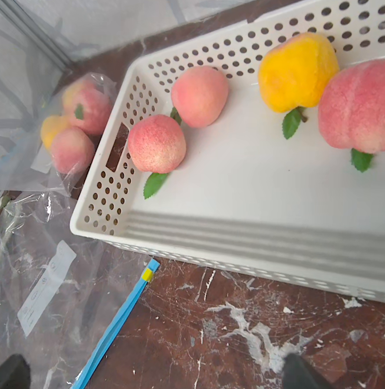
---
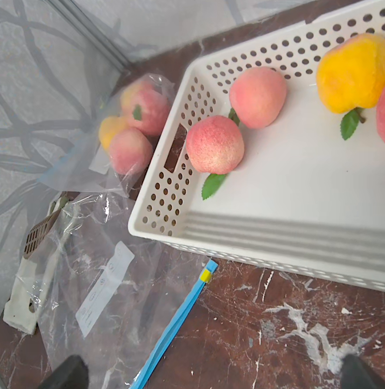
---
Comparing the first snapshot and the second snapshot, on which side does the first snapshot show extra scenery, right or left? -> right
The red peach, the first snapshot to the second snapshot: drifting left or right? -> right
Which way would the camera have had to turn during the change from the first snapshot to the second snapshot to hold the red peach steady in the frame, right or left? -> right
